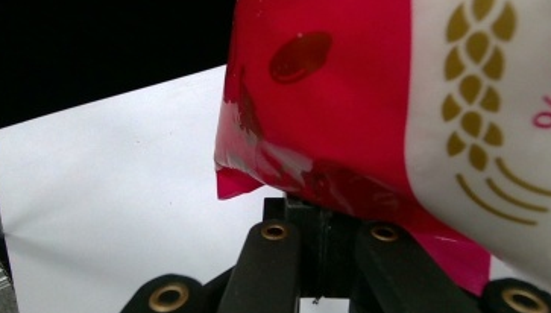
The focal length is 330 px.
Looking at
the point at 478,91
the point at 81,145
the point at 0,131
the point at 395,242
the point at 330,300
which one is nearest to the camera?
the point at 478,91

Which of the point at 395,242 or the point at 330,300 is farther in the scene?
the point at 330,300

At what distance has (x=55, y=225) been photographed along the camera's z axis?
0.764 ft

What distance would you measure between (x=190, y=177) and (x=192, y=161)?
0.02 metres

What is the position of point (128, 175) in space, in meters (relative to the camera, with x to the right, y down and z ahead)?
(-0.122, 0.016, 0.273)

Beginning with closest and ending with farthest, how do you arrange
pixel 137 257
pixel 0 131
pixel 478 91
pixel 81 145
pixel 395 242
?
pixel 478 91, pixel 395 242, pixel 137 257, pixel 81 145, pixel 0 131

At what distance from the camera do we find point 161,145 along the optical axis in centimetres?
30.8

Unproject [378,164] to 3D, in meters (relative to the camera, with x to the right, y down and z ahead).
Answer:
(0.020, 0.002, 0.065)

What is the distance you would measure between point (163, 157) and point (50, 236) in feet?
0.33

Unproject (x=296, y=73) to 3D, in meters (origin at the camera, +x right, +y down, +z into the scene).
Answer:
(0.004, -0.017, 0.066)

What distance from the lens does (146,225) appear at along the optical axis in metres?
0.23

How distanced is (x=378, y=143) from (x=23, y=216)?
276 mm

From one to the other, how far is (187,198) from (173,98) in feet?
0.58

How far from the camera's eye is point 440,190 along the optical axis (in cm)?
6.1

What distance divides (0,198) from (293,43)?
0.30 meters

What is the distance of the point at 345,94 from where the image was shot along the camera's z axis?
6.3 cm

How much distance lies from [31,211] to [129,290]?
0.12 meters

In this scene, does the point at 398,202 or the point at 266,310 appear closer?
the point at 266,310

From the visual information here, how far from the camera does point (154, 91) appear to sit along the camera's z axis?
1.321 feet

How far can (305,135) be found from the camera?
69 millimetres

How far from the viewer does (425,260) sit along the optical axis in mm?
65

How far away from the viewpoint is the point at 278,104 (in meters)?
0.07

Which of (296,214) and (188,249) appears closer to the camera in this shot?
(296,214)
